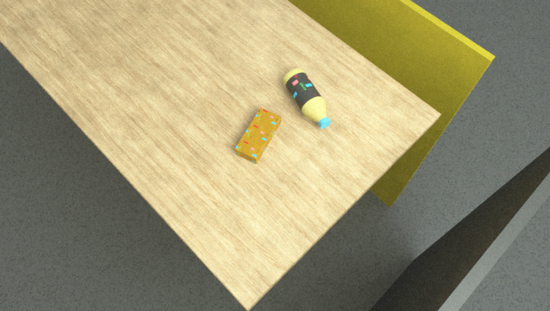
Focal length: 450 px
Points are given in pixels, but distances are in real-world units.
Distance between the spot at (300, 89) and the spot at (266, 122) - 12 cm
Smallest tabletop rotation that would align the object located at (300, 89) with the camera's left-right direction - 62 deg
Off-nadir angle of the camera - 26 deg
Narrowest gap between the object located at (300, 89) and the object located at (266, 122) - 5 cm
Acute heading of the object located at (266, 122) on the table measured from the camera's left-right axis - 63 deg
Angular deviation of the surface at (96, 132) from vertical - 90 deg
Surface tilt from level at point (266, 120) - 0 deg
